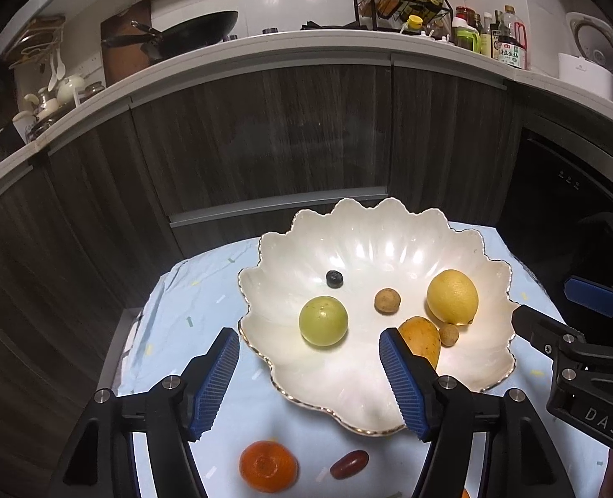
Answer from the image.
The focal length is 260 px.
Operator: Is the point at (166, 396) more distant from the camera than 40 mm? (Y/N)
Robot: Y
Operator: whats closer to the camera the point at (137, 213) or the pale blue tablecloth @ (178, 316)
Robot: The pale blue tablecloth @ (178, 316)
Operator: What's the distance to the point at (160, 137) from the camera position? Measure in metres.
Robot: Approximately 0.482 m
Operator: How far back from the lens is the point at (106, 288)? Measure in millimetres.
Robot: Approximately 728 mm
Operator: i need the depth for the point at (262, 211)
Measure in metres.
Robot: Approximately 0.637 m
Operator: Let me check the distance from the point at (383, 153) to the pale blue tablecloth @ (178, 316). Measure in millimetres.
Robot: Approximately 542 mm
